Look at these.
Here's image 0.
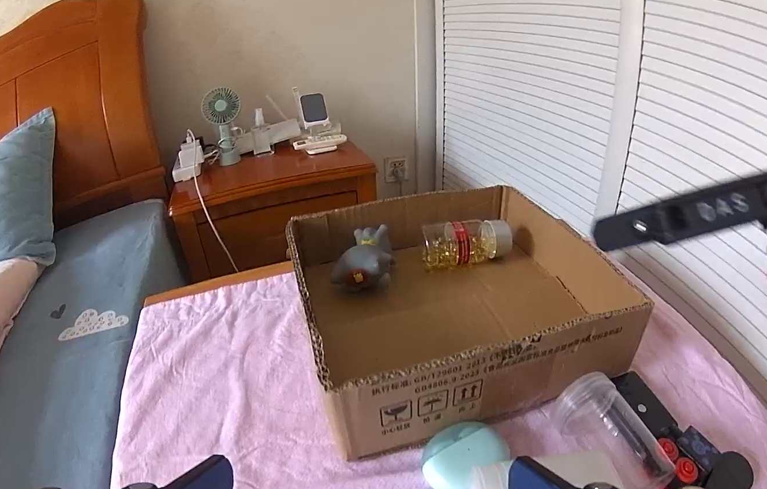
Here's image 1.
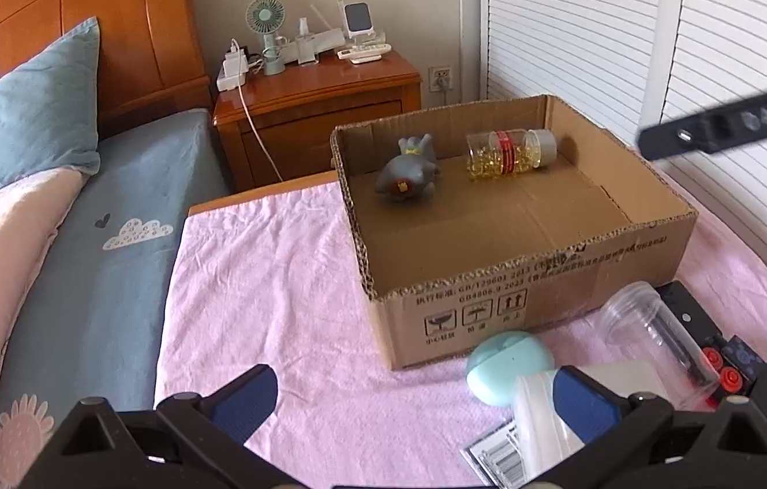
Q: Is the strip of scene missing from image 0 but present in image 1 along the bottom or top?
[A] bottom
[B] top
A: A
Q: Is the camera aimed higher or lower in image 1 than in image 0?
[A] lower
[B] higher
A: A
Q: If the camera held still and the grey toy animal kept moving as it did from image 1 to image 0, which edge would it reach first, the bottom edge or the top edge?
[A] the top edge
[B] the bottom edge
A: B
